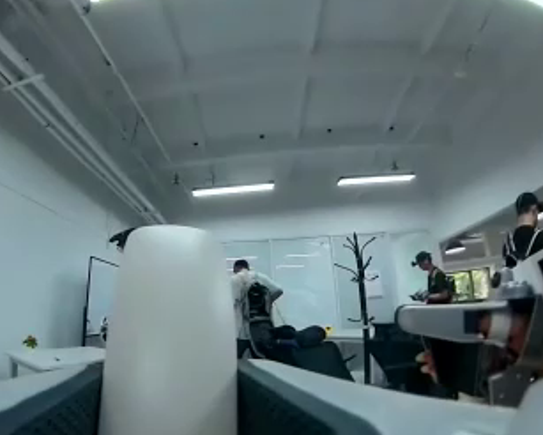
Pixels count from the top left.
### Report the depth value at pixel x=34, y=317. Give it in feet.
5.6 feet.

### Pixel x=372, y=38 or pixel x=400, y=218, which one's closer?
Pixel x=372, y=38.

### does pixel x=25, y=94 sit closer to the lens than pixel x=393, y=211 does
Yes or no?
Yes.

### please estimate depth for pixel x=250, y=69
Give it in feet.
9.7 feet.

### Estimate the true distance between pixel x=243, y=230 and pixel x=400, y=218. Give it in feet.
10.2 feet.

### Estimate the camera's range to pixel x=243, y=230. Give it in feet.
16.8 feet.

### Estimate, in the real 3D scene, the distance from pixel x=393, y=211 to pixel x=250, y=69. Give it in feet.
12.9 feet.

